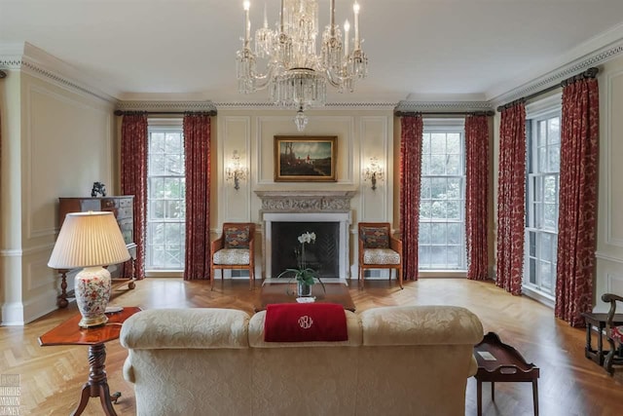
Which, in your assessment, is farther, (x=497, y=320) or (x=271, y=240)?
(x=271, y=240)

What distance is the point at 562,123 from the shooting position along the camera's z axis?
14.3 ft

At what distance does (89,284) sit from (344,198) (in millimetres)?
4393

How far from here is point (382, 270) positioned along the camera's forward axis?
20.4 feet

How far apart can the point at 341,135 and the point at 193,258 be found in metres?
3.32

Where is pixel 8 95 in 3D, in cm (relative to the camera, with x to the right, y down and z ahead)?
(-347, -128, 407)

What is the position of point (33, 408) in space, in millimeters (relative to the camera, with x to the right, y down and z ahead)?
(-1957, 1412, 2508)

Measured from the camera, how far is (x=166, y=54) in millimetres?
4332

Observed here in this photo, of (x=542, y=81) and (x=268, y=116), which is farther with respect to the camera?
(x=268, y=116)

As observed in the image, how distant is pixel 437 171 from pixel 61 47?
228 inches

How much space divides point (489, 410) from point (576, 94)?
11.9 feet

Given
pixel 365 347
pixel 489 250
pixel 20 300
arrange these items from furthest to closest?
1. pixel 489 250
2. pixel 20 300
3. pixel 365 347

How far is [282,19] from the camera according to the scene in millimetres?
2459

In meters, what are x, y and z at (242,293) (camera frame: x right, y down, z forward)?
(-1.03, 1.28, 5.33)

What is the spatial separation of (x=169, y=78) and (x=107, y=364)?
3941mm

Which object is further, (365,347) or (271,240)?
(271,240)

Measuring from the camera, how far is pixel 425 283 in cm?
598

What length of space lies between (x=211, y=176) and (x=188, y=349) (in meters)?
4.77

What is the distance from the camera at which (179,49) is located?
4.19 metres

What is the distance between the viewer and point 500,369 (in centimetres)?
214

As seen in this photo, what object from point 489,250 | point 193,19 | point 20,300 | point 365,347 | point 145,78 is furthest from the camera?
point 489,250

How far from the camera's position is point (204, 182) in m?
6.13

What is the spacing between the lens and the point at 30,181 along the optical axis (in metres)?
4.21
